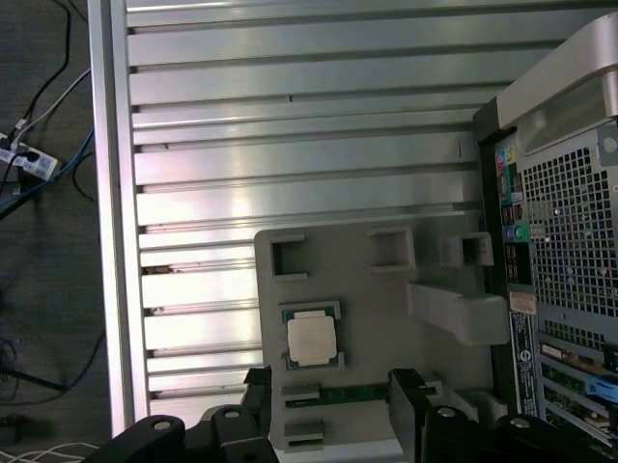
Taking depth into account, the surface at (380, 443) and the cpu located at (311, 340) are 12.3 centimetres apart.
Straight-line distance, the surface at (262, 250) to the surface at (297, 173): 8.2 centimetres.
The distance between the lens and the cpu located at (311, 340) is 34.3 centimetres.
